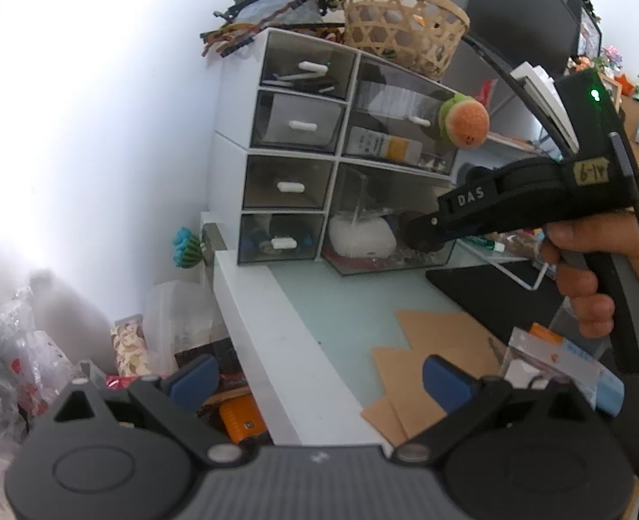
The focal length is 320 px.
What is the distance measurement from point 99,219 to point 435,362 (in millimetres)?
383

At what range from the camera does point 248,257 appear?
258 mm

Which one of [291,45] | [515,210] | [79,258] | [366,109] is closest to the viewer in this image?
[515,210]

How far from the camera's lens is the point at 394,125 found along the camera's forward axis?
0.27 m

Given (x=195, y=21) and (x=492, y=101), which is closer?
(x=195, y=21)

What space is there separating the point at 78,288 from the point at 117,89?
0.26 metres

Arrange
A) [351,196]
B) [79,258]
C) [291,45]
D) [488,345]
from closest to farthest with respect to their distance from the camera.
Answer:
[291,45]
[488,345]
[351,196]
[79,258]

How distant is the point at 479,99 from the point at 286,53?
0.24 metres

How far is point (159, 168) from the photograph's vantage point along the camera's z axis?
1.081 ft

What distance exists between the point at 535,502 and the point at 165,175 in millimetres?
399

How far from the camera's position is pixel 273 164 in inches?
9.13

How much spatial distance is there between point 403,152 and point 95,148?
33.2 centimetres

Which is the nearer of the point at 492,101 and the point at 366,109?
the point at 366,109

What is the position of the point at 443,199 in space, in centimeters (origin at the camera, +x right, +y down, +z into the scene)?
(8.2, -4.1, 20.0)

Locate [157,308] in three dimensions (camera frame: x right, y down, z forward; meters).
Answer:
(-0.188, 0.054, 0.336)

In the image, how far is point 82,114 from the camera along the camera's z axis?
256 mm

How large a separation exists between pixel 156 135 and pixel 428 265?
335 mm

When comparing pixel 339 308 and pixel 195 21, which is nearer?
pixel 339 308

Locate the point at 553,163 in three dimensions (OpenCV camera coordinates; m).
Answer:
(0.129, -0.056, 0.137)

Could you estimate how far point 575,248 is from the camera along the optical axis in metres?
0.15

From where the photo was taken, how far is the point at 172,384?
9.5 cm

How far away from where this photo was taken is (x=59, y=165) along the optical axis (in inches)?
10.51

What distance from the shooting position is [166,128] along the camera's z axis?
31.2 centimetres
